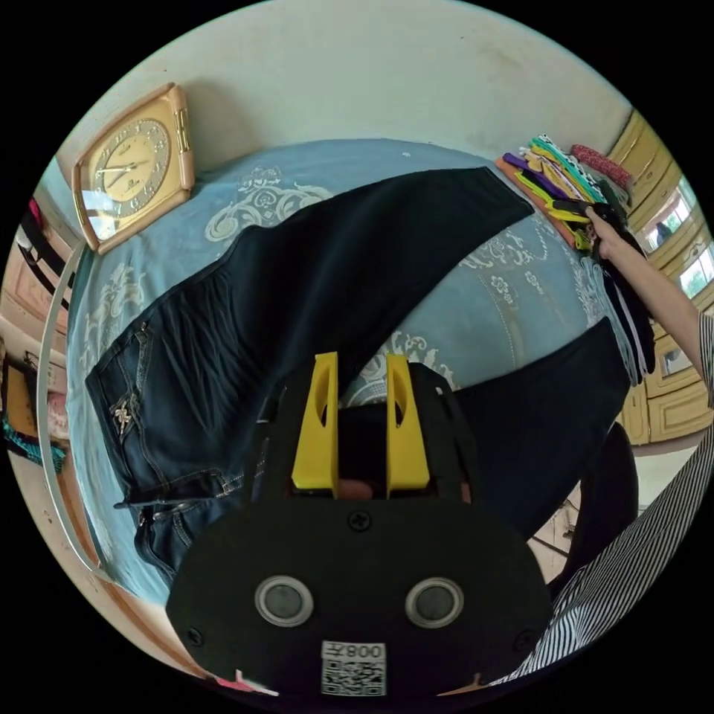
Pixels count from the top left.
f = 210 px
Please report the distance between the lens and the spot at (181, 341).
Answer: 276 millimetres
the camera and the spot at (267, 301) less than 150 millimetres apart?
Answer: nope
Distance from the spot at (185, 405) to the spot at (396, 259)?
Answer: 445 millimetres
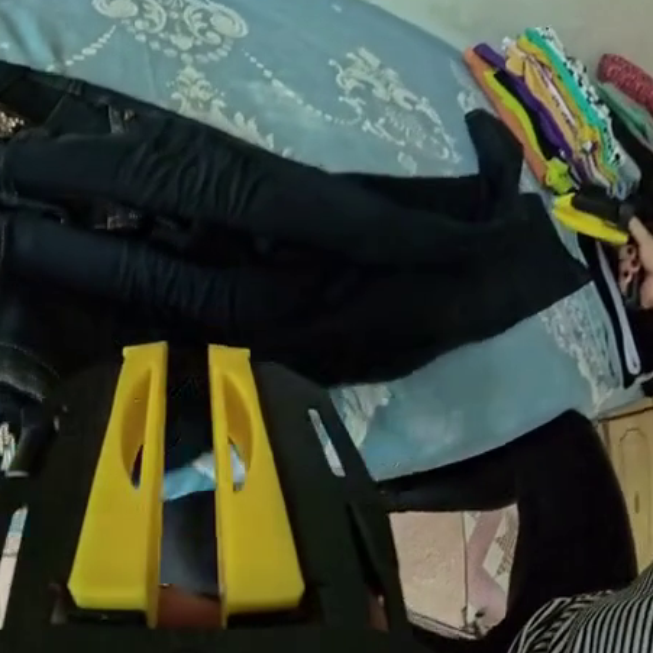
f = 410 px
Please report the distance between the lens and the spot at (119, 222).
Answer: 379 millimetres
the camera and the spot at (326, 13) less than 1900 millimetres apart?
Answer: yep
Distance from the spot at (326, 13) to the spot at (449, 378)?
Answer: 922 millimetres
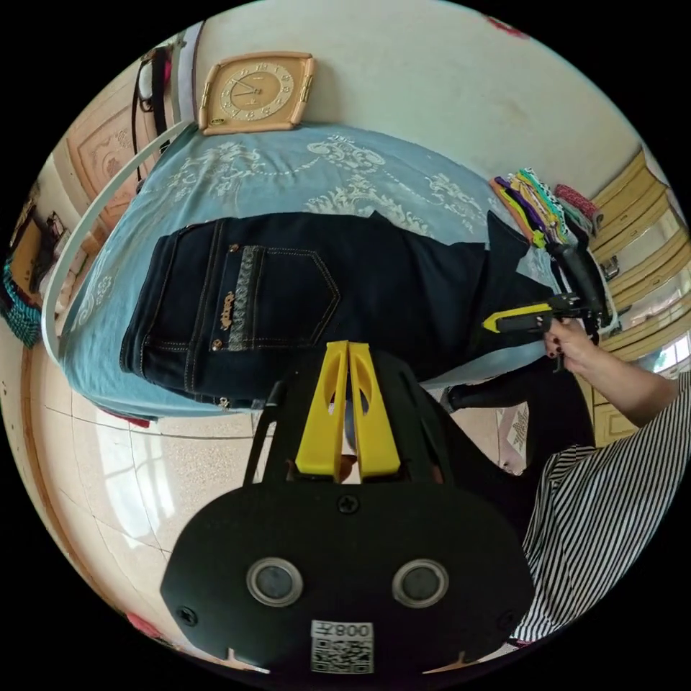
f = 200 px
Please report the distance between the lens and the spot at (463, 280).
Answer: 410 millimetres
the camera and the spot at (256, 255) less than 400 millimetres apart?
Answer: yep
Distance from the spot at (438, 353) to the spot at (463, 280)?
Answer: 193 millimetres
